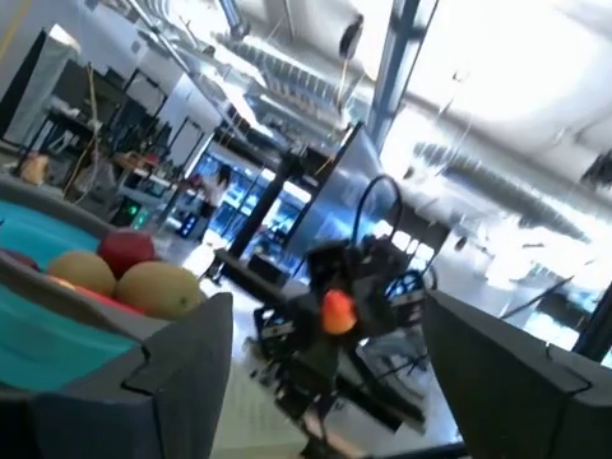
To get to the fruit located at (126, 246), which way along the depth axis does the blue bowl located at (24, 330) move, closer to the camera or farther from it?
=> Farther.
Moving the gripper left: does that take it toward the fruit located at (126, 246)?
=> Yes.
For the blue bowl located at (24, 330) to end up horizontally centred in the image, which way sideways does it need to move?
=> Right.
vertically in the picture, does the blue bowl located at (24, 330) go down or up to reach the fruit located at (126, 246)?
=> Up.
